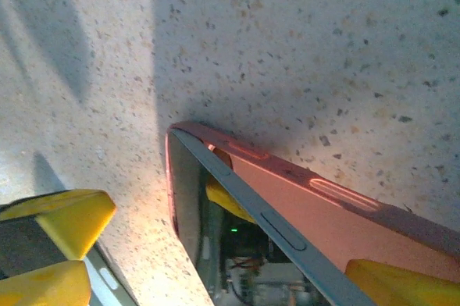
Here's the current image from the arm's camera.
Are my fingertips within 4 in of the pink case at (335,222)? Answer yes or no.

yes

